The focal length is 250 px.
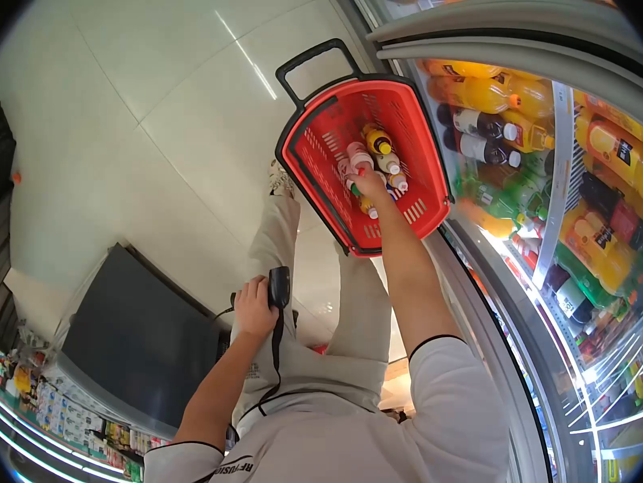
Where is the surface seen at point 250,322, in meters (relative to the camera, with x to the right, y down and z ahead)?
(-0.152, 0.172, 0.493)

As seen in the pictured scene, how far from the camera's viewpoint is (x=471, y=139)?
0.541 m

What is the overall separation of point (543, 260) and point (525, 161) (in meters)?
0.302

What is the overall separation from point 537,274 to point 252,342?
0.775m

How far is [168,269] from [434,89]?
1.389 m

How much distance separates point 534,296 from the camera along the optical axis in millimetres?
548

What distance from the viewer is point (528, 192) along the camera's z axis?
1.666 feet

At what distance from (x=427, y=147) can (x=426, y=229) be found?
257mm

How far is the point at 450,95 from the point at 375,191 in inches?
12.98

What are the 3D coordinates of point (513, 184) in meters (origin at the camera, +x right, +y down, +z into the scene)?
(0.579, -0.174, 0.565)

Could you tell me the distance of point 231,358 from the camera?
0.426m

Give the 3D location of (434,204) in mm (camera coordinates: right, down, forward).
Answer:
(327, -109, 659)

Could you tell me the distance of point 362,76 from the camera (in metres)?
0.409

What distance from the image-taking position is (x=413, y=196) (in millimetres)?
739

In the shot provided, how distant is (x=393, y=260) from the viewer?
41.2cm

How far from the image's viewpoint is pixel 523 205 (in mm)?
520

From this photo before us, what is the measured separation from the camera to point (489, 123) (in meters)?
0.455
